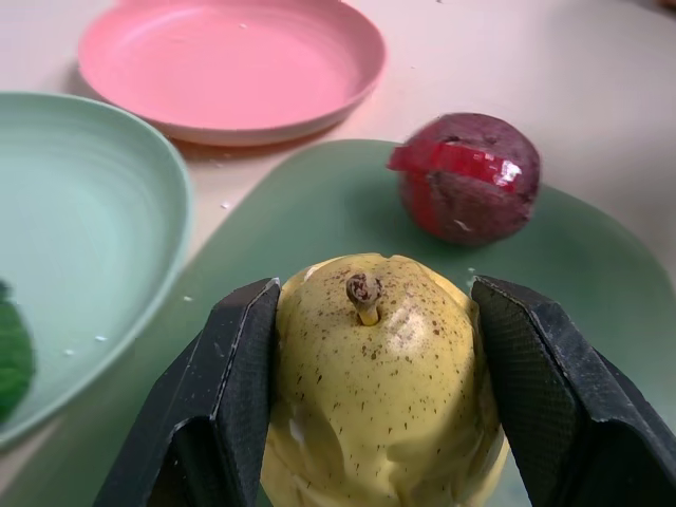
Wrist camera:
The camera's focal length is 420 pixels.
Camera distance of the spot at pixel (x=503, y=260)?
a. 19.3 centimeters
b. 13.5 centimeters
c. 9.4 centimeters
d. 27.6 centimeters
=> a. 19.3 centimeters
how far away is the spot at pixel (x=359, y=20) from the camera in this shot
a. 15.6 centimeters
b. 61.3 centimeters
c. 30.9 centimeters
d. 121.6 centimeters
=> c. 30.9 centimeters
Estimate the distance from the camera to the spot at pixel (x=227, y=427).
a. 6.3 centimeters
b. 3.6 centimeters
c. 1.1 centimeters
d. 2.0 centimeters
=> a. 6.3 centimeters
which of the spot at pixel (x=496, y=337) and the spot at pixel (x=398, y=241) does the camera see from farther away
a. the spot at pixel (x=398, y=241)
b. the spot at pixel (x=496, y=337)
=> a. the spot at pixel (x=398, y=241)
